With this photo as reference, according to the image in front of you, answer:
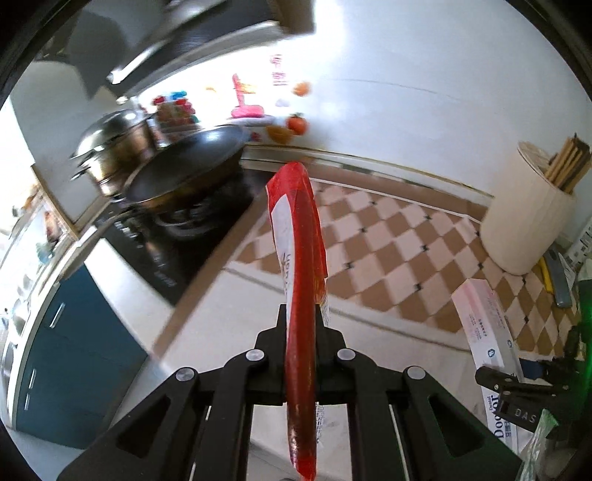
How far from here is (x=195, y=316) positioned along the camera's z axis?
0.298 m

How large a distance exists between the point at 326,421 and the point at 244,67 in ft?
2.315

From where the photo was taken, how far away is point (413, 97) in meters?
0.315

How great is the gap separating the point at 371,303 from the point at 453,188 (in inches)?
12.98

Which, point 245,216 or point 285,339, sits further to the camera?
point 245,216

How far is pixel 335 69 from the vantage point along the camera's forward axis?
0.347 metres

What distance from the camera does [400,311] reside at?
258 millimetres

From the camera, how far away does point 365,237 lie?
33.9 cm

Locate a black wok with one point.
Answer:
(185, 167)

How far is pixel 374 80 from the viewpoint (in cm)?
33.0

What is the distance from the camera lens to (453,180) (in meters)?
0.391

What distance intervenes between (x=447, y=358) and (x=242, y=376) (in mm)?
268

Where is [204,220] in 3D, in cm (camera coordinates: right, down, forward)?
(-18.0, -5.7, 41.9)

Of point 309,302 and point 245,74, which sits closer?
point 309,302

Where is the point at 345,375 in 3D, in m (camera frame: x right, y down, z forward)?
(0.018, 0.045, 0.069)

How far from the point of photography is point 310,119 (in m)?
0.476

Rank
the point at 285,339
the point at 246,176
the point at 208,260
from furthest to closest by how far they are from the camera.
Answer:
the point at 246,176
the point at 208,260
the point at 285,339

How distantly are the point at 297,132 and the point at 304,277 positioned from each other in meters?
0.529

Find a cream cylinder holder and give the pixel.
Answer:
(525, 222)
